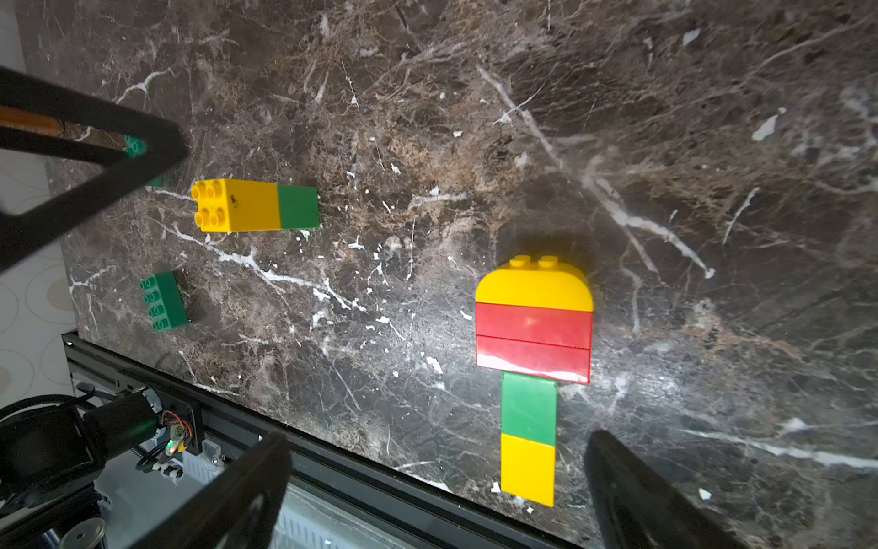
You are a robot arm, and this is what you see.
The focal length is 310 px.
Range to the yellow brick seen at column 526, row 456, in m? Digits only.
0.187
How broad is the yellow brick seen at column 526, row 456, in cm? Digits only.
3.2
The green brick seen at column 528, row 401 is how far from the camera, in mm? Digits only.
181
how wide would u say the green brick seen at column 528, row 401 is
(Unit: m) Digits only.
0.032
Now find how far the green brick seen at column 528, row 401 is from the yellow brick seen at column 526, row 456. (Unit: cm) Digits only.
3.4
